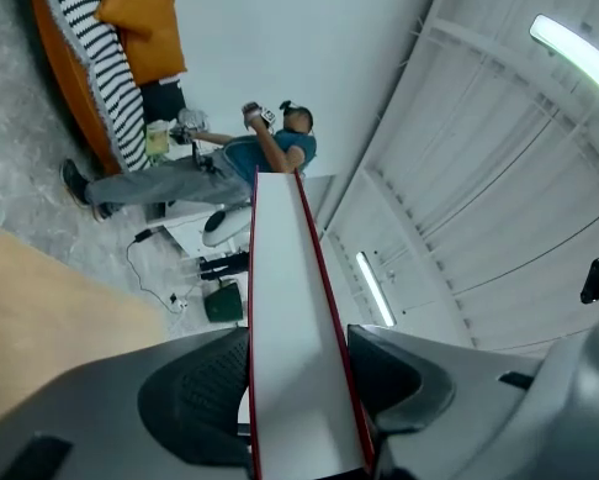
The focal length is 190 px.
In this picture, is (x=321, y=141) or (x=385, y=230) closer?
(x=321, y=141)

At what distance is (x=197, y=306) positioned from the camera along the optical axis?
2559 millimetres

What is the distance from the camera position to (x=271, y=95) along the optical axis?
4.500 ft

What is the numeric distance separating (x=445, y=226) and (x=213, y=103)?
247.0 cm

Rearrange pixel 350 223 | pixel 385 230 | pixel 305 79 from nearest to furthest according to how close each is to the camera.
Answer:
pixel 305 79, pixel 385 230, pixel 350 223

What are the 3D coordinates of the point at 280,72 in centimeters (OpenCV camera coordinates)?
(-16.4, -138.9, 120.7)

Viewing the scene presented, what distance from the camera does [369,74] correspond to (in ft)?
4.551

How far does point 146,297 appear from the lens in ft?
4.443

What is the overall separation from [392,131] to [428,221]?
3.843ft

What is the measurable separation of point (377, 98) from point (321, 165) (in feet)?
3.594

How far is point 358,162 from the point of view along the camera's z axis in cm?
252.1

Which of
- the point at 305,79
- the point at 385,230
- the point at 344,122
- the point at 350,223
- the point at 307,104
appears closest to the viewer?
the point at 305,79

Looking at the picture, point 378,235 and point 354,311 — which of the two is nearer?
point 378,235

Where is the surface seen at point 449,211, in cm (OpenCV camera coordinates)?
(149.1, -27.3, 153.5)

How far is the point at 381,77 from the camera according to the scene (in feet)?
4.671

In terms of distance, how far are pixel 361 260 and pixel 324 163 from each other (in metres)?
1.502

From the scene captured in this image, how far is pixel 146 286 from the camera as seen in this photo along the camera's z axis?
1.394 metres

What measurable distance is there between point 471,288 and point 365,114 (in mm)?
2203

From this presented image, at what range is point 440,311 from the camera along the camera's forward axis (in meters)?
1.674

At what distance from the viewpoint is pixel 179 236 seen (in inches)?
74.94

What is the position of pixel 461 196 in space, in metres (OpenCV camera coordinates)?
(1.519, -0.394, 1.378)

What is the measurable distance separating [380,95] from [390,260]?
6.954ft

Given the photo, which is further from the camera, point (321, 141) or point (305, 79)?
point (321, 141)
